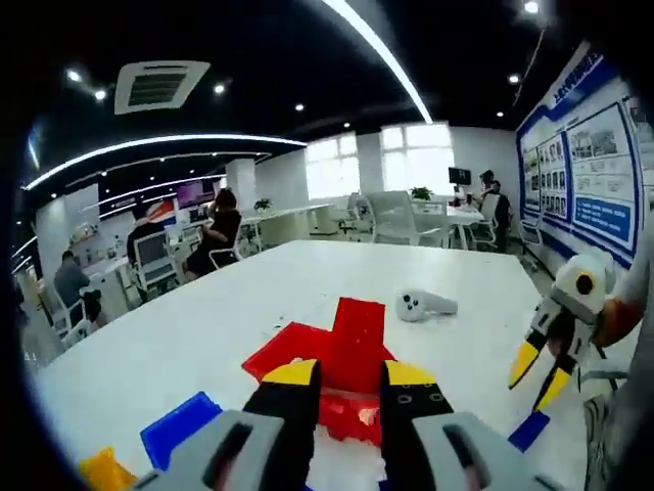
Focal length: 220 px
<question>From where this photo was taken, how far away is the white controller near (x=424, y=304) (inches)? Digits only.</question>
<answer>16.3</answer>
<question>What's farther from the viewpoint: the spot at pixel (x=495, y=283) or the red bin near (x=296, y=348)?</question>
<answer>spot at pixel (x=495, y=283)</answer>
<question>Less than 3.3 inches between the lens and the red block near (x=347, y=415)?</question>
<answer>No.</answer>
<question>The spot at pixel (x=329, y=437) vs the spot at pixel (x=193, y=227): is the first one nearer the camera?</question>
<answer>Yes.</answer>
